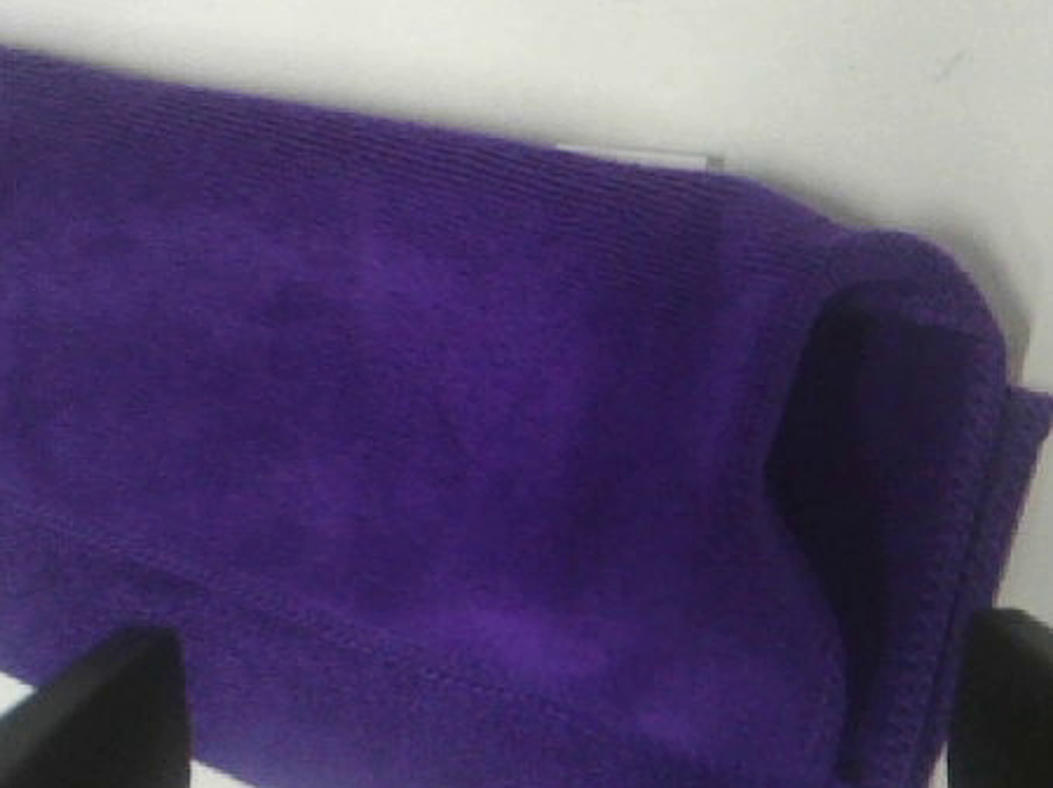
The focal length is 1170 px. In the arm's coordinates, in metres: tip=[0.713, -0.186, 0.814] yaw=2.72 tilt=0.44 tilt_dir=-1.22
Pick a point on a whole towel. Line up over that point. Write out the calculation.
Whole towel: at (564, 498)
Going straight down, the gripper lands at: (673, 588)
Gap right in the image ≈ -0.018 m
Gap up in the image ≈ 0.012 m
Image right, in the arm's axes = (cos(yaw), sin(yaw)) = (cos(2.72), sin(2.72)) = (-0.912, 0.409)
Image up, in the arm's axes = (-sin(yaw), cos(yaw)) = (-0.409, -0.912)
Move = gap right · image right + gap up · image up = -0.018 · (-0.912, 0.409) + 0.012 · (-0.409, -0.912) = (0.012, -0.018) m
Target = tip + move = (0.713, -0.186) + (0.012, -0.018) = (0.725, -0.204) m
Length of the move = √(0.012² + (-0.018)²) = 0.022 m
Lined up already (within 0.02 m)? 0.022 ≥ 0.02, so no
